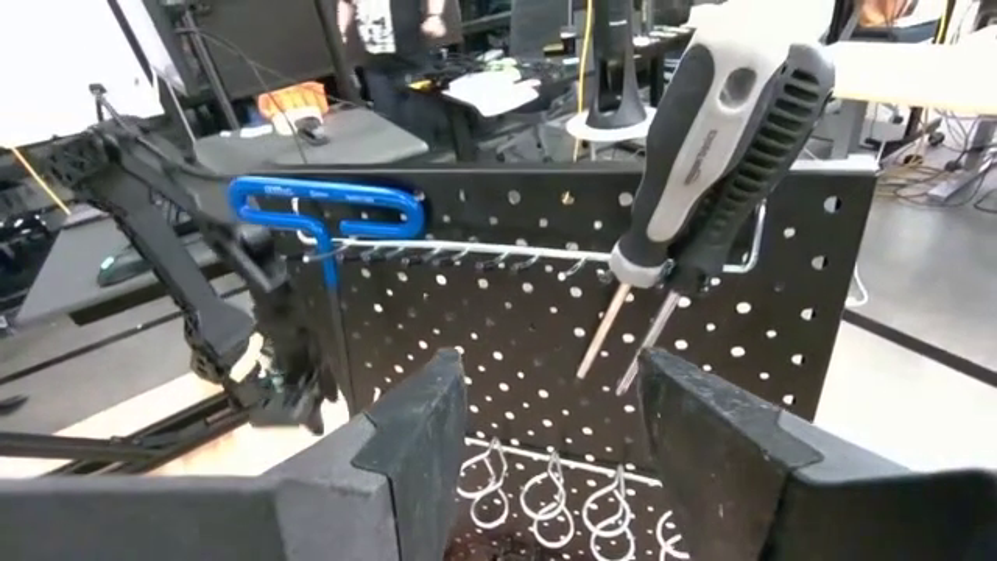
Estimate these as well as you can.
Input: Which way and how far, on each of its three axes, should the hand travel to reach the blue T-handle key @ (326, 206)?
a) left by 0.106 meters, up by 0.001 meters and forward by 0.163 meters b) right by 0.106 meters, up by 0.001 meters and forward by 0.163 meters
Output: a
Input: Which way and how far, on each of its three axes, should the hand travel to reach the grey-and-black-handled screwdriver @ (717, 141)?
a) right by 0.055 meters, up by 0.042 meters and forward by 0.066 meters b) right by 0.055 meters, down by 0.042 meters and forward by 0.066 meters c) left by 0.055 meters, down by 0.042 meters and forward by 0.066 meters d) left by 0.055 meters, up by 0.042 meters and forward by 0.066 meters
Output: a
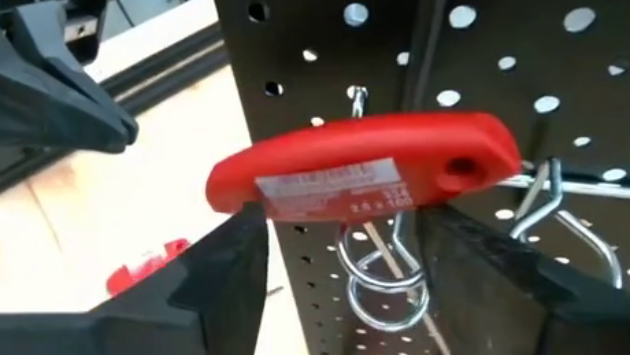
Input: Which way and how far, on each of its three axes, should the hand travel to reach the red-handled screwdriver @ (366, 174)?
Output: Right by 0.002 meters, up by 0.017 meters and back by 0.011 meters.
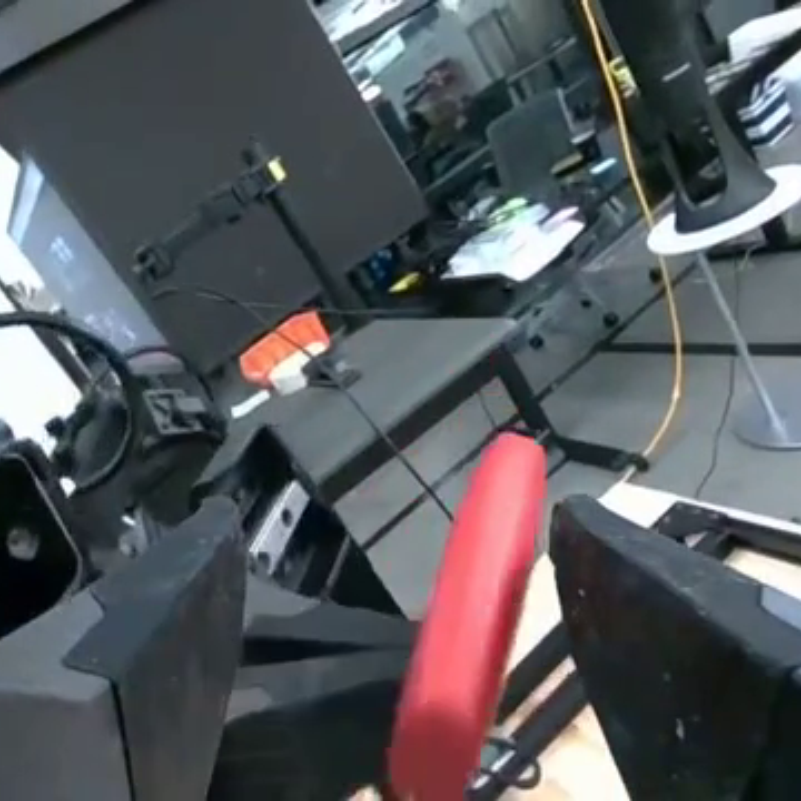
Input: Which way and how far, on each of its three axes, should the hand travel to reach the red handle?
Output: Right by 0.012 meters, down by 0.008 meters and back by 0.004 meters.
